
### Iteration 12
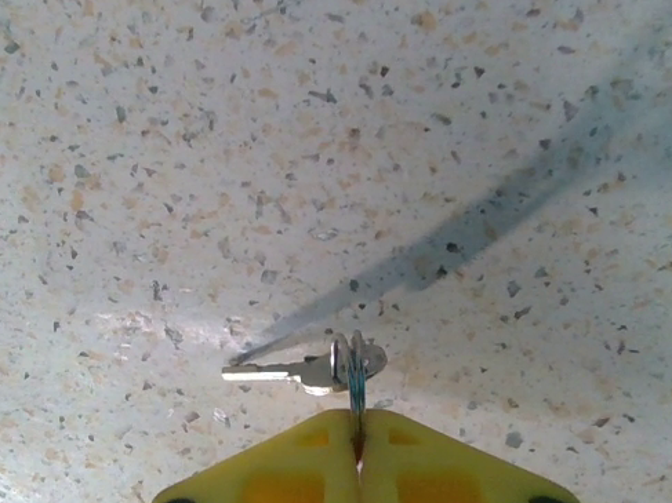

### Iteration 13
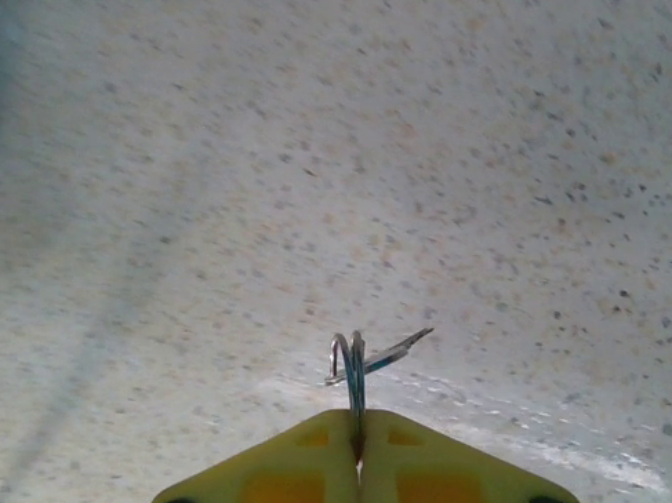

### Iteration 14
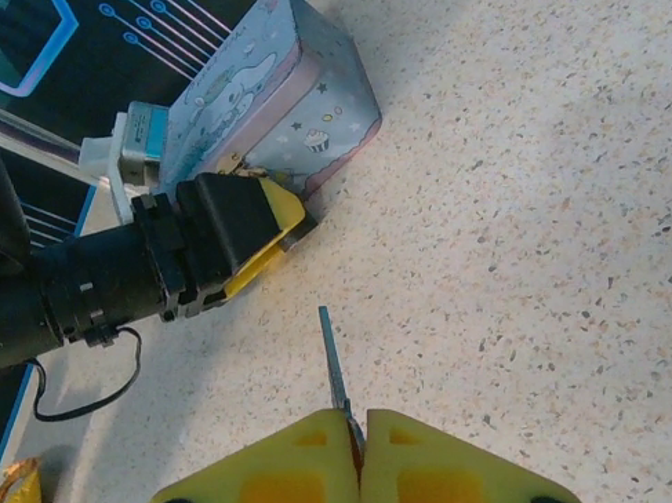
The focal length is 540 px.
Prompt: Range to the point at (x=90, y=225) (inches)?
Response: 32.1

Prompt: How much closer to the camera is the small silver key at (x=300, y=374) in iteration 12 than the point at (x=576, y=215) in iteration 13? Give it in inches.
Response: 2.1

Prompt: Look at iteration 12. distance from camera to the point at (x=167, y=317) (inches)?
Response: 4.7

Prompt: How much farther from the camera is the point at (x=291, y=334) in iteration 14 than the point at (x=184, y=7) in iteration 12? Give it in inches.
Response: 9.6

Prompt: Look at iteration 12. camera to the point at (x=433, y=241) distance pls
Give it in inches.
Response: 4.1

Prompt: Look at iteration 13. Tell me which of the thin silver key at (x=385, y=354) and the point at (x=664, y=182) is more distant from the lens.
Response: thin silver key at (x=385, y=354)

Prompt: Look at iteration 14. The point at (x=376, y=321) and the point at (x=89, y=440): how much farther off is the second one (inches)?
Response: 8.9

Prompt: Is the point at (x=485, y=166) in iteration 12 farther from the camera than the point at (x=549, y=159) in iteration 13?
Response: No

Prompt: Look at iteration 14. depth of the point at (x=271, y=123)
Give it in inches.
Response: 13.2

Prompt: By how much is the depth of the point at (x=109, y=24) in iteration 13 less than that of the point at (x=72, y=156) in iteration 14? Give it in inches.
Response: 26.0

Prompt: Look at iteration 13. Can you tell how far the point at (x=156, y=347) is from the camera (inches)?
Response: 9.9

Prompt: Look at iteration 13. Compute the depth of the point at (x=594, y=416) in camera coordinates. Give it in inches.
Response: 6.8

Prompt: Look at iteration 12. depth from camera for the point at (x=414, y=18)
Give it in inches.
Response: 3.7

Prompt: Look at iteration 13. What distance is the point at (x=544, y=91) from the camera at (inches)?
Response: 6.6

